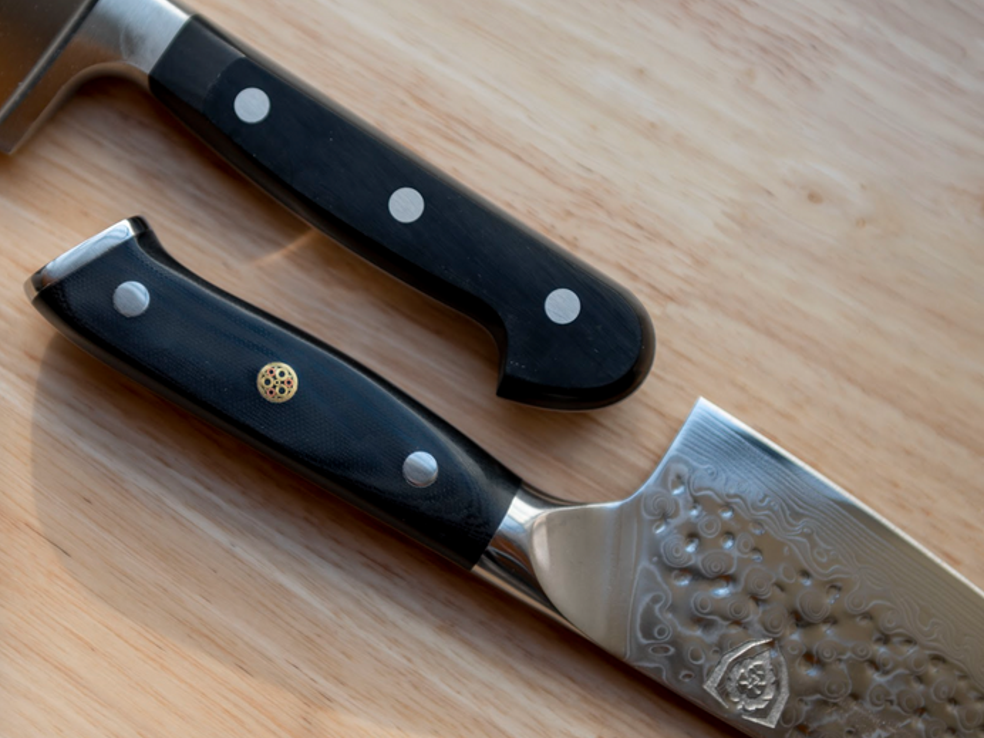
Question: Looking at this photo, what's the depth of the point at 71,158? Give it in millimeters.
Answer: Maybe 262 millimeters.

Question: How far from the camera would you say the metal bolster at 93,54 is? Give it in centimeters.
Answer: 25 centimeters from the camera.

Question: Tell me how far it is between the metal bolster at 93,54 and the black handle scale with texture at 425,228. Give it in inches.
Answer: My estimate is 3 inches.

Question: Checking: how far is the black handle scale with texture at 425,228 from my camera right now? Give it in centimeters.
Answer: Maybe 25 centimeters.

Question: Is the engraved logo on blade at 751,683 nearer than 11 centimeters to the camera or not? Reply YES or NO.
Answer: NO

